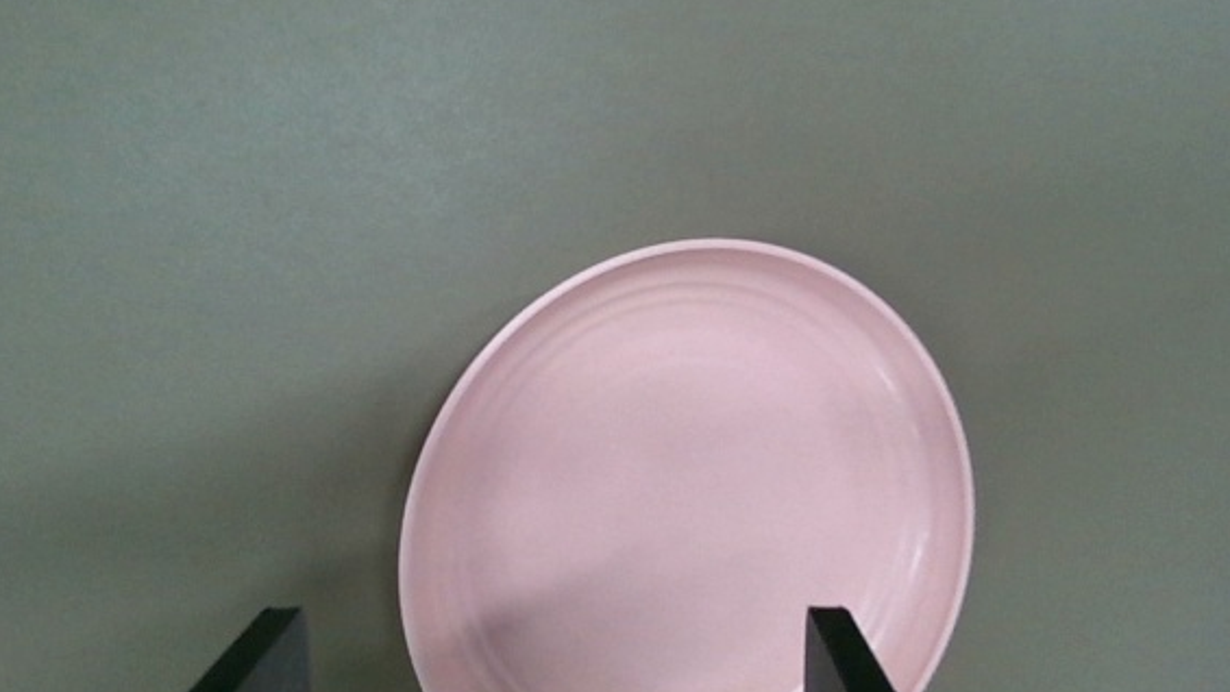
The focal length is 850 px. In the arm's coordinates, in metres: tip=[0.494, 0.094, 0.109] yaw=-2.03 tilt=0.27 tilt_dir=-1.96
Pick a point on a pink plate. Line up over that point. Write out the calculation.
Pink plate: at (704, 445)
Where the gripper would land: (490, 481)
Offset right in the picture ≈ 0.075 m
Offset up in the picture ≈ 0.004 m
Picture right, in the arm's axes = (cos(yaw), sin(yaw)) = (cos(-2.03), sin(-2.03)) = (-0.443, -0.896)
Picture up, in the arm's axes = (-sin(yaw), cos(yaw)) = (0.896, -0.443)
Move = offset right * picture right + offset up * picture up = 0.075 * (-0.443, -0.896) + 0.004 * (0.896, -0.443) = (-0.030, -0.069) m
New position = tip + move = (0.494, 0.094) + (-0.030, -0.069) = (0.464, 0.025) m
Distance to move = sqrt((-0.030)^2 + (-0.069)^2) = 0.075 m
Lined up already (within 0.02 m)? 0.075 >= 0.02, so no
